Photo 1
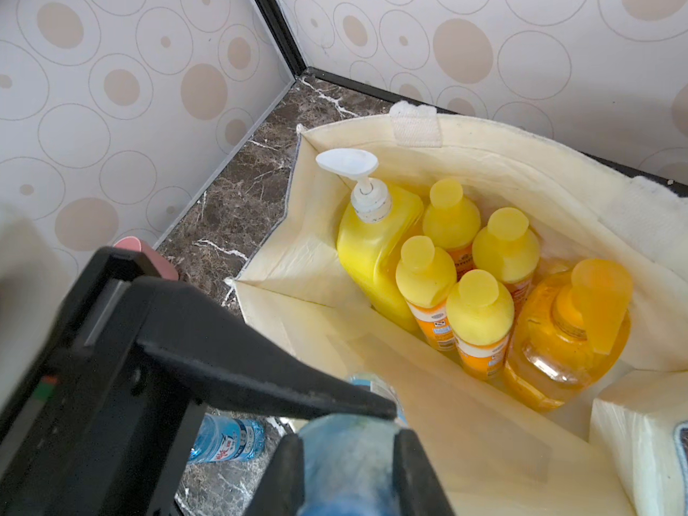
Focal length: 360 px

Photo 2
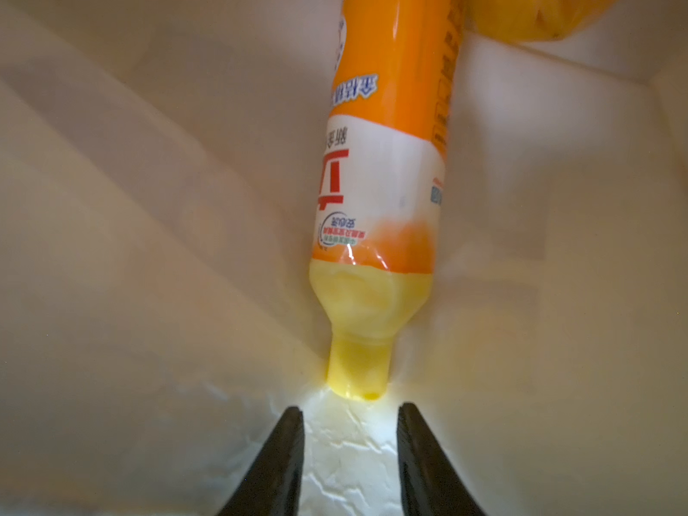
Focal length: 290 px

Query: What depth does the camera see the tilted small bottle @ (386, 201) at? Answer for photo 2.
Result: approximately 0.103 meters
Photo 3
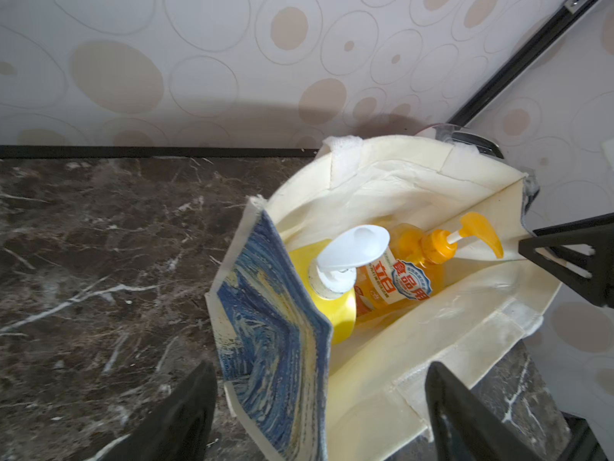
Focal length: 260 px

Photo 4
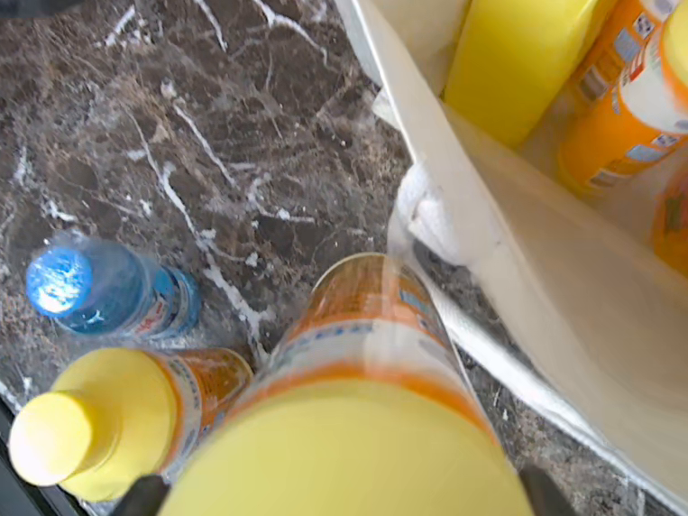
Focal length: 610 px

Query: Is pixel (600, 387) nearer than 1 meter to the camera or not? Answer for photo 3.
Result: yes
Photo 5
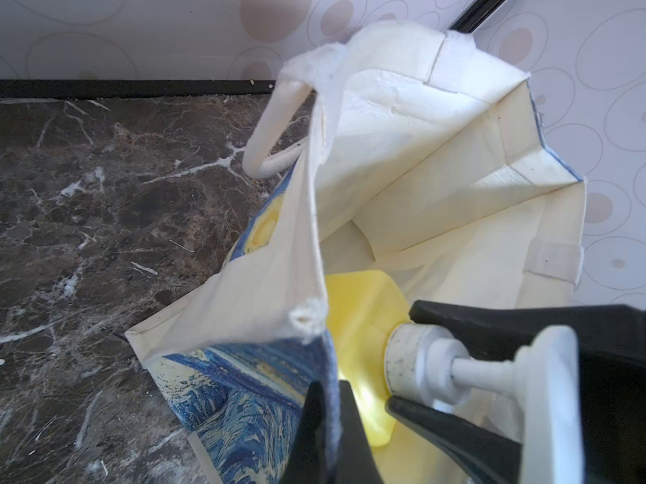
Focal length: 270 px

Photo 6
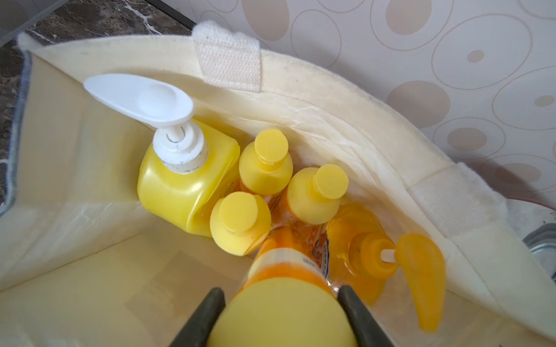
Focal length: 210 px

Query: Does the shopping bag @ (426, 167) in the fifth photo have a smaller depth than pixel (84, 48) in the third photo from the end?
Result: yes
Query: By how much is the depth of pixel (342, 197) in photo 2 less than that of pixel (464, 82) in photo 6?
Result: 0.224 meters
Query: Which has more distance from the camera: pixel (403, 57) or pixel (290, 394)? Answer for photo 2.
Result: pixel (290, 394)
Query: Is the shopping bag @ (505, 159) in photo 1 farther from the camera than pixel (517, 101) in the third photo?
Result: no
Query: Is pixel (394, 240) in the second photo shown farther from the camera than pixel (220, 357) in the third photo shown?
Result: no
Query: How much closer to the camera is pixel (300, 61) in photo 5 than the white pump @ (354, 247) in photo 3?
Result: 0.053 meters
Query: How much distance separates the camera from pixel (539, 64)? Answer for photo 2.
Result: approximately 0.149 meters
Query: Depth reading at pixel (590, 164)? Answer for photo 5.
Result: approximately 0.502 meters
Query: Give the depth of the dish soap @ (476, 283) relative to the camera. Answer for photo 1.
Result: approximately 0.266 meters
